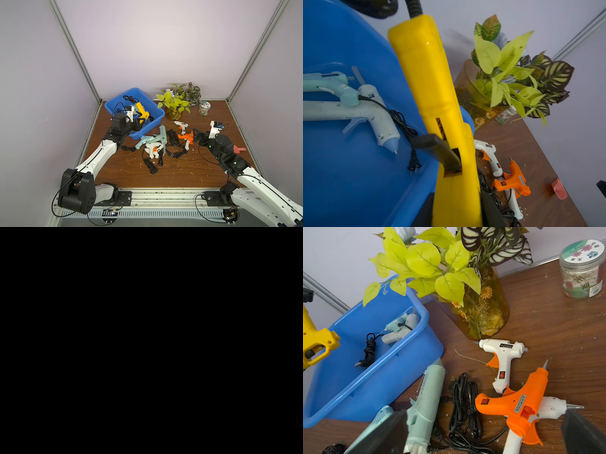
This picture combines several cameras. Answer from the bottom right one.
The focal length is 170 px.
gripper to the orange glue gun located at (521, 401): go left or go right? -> Right.
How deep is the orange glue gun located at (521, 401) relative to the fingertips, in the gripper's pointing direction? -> 0.117 m.
